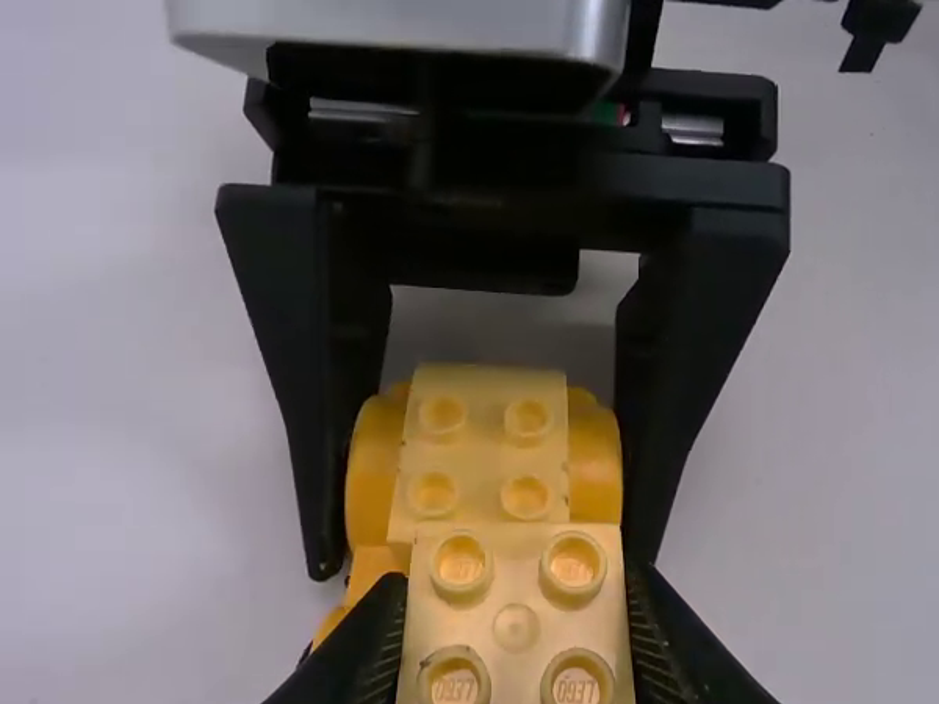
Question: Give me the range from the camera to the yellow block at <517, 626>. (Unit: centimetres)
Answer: 9

